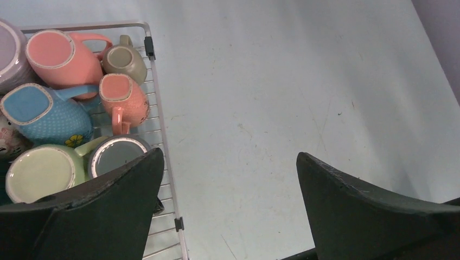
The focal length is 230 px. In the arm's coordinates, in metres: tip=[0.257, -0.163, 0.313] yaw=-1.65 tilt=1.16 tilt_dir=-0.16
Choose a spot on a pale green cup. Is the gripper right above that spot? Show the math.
Pale green cup: at (46, 170)
Going straight down, the gripper lands at: (198, 183)
Offset right in the picture ~ -0.192 m
Offset up in the picture ~ 0.007 m
Picture right, in the arm's axes = (cos(yaw), sin(yaw)) = (cos(-1.65), sin(-1.65)) = (-0.079, -0.997)
Picture up, in the arm's axes = (-sin(yaw), cos(yaw)) = (0.997, -0.079)
Move = offset right * picture right + offset up * picture up = -0.192 * (-0.079, -0.997) + 0.007 * (0.997, -0.079) = (0.022, 0.191) m
Goal = tip + move = (0.257, -0.163) + (0.022, 0.191) = (0.279, 0.028) m
Distance to move = sqrt(0.022**2 + 0.191**2) = 0.192 m
Lined up (within 0.02 m)? 0.192 >= 0.02, so no
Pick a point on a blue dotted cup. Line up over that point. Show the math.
Blue dotted cup: at (48, 116)
Going straight down, the gripper lands at: (198, 183)
Offset right in the picture ~ -0.197 m
Offset up in the picture ~ 0.073 m
Picture right, in the arm's axes = (cos(yaw), sin(yaw)) = (cos(-1.65), sin(-1.65)) = (-0.079, -0.997)
Picture up, in the arm's axes = (-sin(yaw), cos(yaw)) = (0.997, -0.079)
Move = offset right * picture right + offset up * picture up = -0.197 * (-0.079, -0.997) + 0.073 * (0.997, -0.079) = (0.088, 0.191) m
Goal = tip + move = (0.257, -0.163) + (0.088, 0.191) = (0.345, 0.028) m
Distance to move = sqrt(0.088**2 + 0.191**2) = 0.210 m
Lined up before moving (within 0.02 m)? 0.210 >= 0.02, so no
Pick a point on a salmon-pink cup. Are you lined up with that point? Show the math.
Salmon-pink cup: at (64, 62)
Going straight down, the gripper lands at: (198, 183)
Offset right in the picture ~ -0.190 m
Offset up in the picture ~ 0.147 m
Picture right, in the arm's axes = (cos(yaw), sin(yaw)) = (cos(-1.65), sin(-1.65)) = (-0.079, -0.997)
Picture up, in the arm's axes = (-sin(yaw), cos(yaw)) = (0.997, -0.079)
Move = offset right * picture right + offset up * picture up = -0.190 * (-0.079, -0.997) + 0.147 * (0.997, -0.079) = (0.162, 0.178) m
Goal = tip + move = (0.257, -0.163) + (0.162, 0.178) = (0.419, 0.015) m
Distance to move = sqrt(0.162**2 + 0.178**2) = 0.241 m
Lined up (within 0.02 m)? 0.241 >= 0.02, so no
